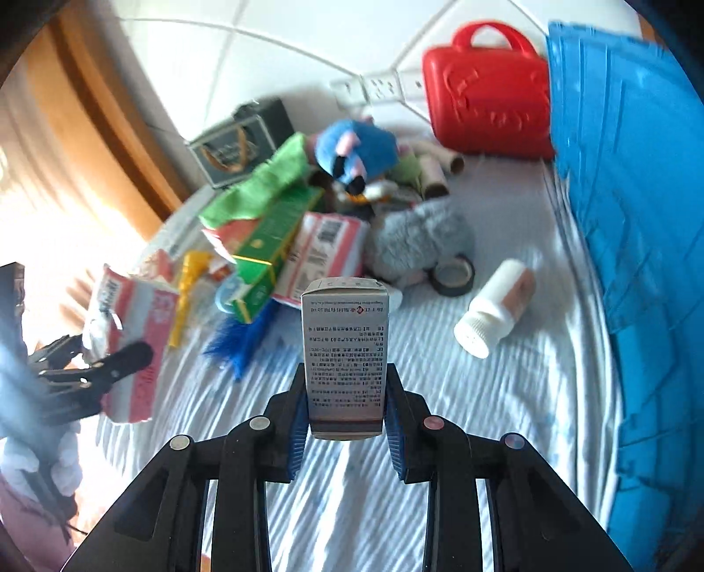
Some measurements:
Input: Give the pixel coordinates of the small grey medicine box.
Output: x=346, y=326
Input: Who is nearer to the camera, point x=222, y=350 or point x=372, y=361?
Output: point x=372, y=361
